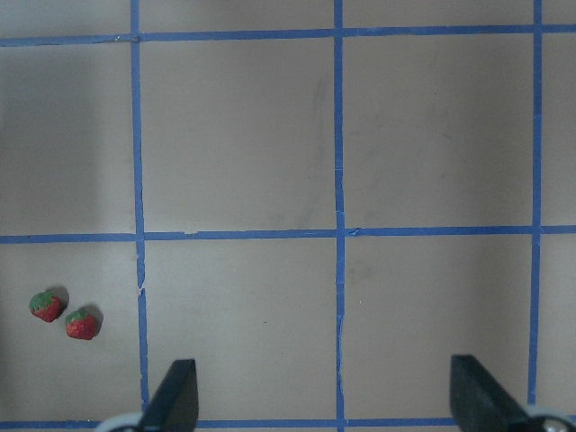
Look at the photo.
The strawberry at x=47, y=306 is approximately 3.8 cm in width.
